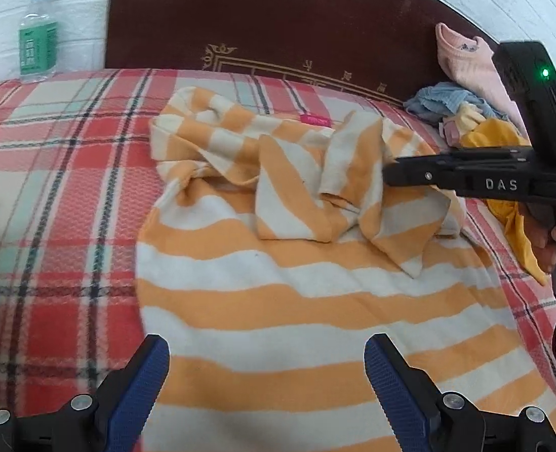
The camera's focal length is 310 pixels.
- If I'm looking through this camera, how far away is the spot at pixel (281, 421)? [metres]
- approx. 0.130 m
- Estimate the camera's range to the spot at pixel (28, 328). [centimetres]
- approx. 12.7 cm
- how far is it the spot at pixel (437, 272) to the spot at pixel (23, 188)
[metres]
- approx. 0.354 m
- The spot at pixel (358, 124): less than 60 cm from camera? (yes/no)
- yes
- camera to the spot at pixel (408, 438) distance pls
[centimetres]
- approx. 6.5 cm
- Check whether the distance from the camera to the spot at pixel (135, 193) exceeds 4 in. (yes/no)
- yes
